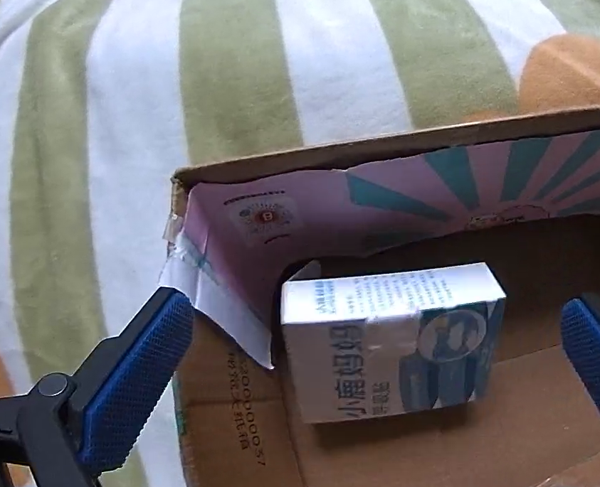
- depth reading for the surface at (420, 308): 0.155 meters
- the surface at (28, 271) depth (from camera): 0.234 meters
- the surface at (93, 13) camera distance: 0.288 meters
- the surface at (139, 54) camera distance: 0.263 meters
- 3D distance between the surface at (28, 271) and the surface at (420, 308): 0.226 meters
- depth of the surface at (288, 480): 0.181 meters
- dist the surface at (93, 13) to the surface at (544, 176): 0.338 meters
- viewer distance to the surface at (148, 392): 0.097 meters
